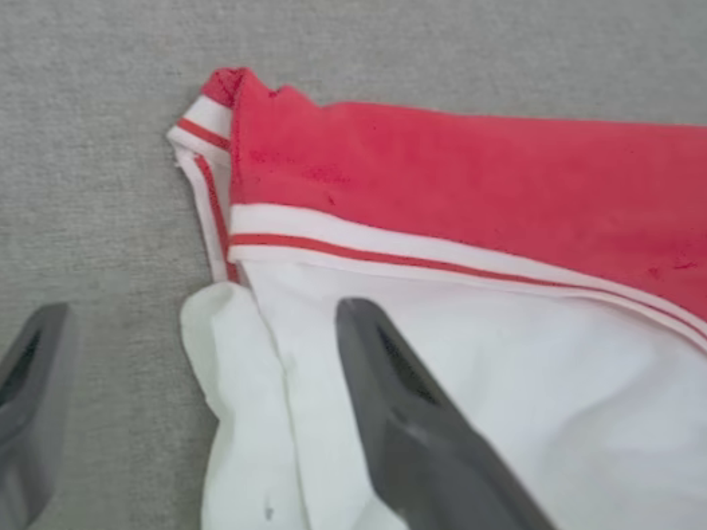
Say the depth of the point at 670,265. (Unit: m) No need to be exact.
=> About 0.26 m
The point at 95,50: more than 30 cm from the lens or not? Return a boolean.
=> False
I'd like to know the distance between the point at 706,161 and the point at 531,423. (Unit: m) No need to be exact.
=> About 0.13 m
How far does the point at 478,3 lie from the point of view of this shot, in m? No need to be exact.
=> About 0.28 m
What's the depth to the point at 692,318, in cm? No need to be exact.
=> About 25 cm
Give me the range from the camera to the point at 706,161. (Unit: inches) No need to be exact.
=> About 11 in
